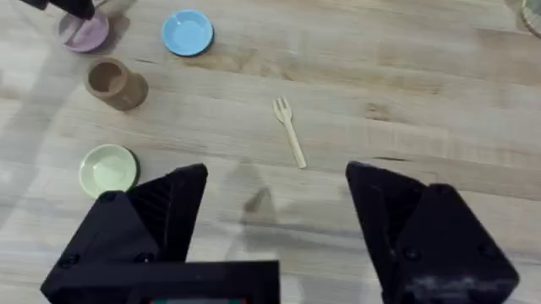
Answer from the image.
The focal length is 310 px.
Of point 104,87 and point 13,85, point 104,87 is higher.
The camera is 45.2 cm above the work surface.
